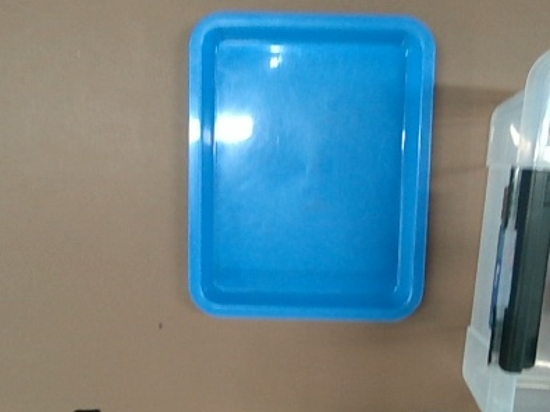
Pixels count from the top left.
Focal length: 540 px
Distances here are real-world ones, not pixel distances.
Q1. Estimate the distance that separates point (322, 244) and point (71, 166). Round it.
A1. About 0.30 m.

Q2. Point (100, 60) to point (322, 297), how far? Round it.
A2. About 0.37 m.

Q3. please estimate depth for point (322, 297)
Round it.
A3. About 0.62 m.

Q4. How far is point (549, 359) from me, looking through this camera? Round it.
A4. About 0.62 m.

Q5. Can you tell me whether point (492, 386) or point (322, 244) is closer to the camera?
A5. Point (492, 386).

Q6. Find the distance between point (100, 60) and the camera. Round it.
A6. About 0.62 m.

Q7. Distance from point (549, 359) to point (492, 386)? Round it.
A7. About 0.19 m.

